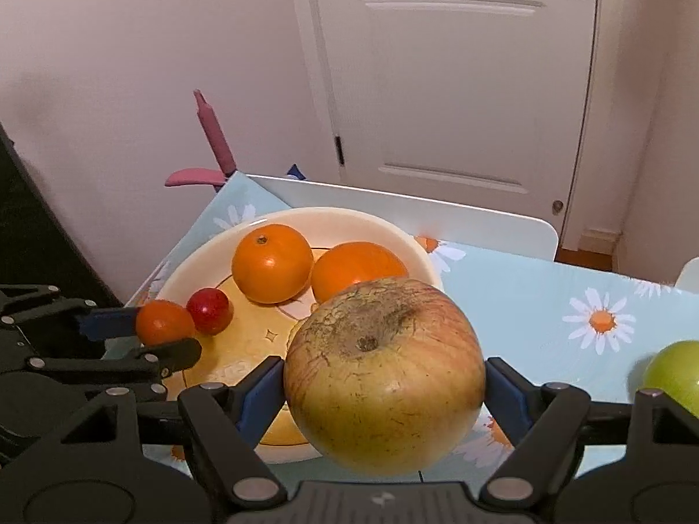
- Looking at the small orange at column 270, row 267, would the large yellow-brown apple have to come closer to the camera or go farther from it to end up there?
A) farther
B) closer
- A) farther
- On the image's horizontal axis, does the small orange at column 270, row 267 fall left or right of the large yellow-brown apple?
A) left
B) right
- A) left
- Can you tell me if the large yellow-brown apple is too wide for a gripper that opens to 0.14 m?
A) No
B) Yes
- A) No
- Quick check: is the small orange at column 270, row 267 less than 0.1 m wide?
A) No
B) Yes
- B) Yes
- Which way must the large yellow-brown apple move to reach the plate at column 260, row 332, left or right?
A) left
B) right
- A) left
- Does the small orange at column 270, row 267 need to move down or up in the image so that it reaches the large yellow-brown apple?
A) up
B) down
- B) down
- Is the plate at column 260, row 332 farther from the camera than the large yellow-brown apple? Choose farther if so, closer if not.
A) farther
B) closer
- A) farther
